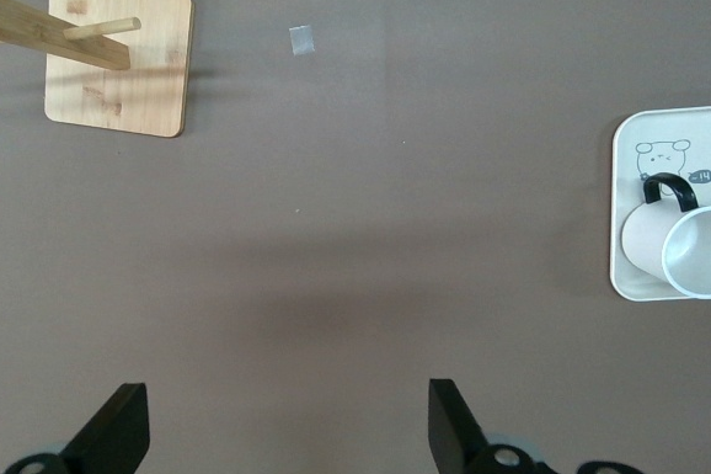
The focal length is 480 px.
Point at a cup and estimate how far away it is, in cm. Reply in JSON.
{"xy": [666, 237], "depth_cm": 47.9}
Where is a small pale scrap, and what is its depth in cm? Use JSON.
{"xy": [301, 41], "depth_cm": 53.2}
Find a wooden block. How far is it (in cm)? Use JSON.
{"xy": [140, 99], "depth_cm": 54.4}
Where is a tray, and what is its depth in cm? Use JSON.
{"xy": [655, 142], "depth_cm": 53.0}
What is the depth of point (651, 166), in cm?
53.6
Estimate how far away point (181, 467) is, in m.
0.62
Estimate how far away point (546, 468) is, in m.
0.11
